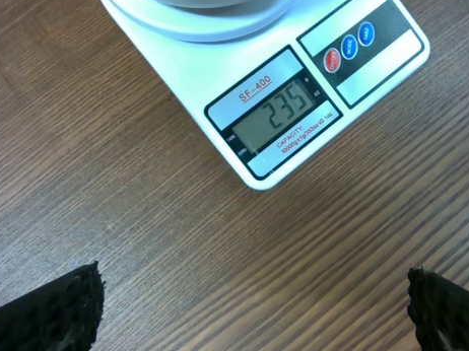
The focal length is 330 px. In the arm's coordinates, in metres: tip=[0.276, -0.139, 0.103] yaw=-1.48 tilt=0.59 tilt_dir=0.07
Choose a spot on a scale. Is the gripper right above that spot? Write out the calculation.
Scale: at (385, 47)
Going straight down, the gripper lands at: (260, 245)
Offset right in the picture ≈ 0.078 m
Offset up in the picture ≈ 0.126 m
Picture right, in the arm's axes = (cos(yaw), sin(yaw)) = (cos(-1.48), sin(-1.48)) = (0.091, -0.996)
Picture up, in the arm's axes = (-sin(yaw), cos(yaw)) = (0.996, 0.091)
Move = offset right × picture right + offset up × picture up = 0.078 × (0.091, -0.996) + 0.126 × (0.996, 0.091) = (0.133, -0.066) m
Goal = tip + move = (0.276, -0.139) + (0.133, -0.066) = (0.409, -0.205) m
Distance to move = √(0.133² + (-0.066)²) = 0.148 m
Lined up (within 0.02 m)? 0.148 ≥ 0.02, so no
